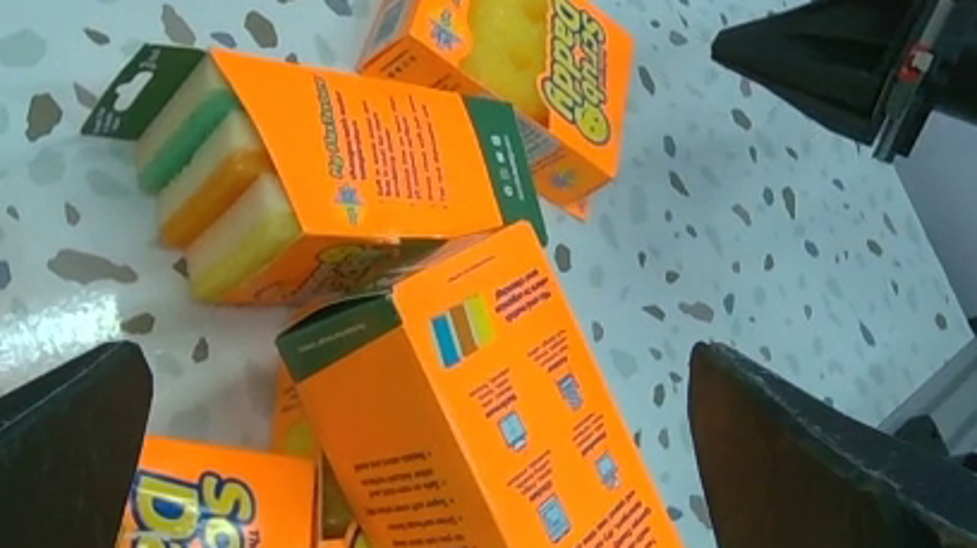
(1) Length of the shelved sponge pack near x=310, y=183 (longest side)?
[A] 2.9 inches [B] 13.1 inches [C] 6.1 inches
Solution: [C]
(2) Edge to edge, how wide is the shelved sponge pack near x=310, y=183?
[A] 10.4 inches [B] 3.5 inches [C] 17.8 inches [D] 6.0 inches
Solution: [B]
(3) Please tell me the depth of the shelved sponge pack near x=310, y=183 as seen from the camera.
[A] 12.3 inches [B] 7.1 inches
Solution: [A]
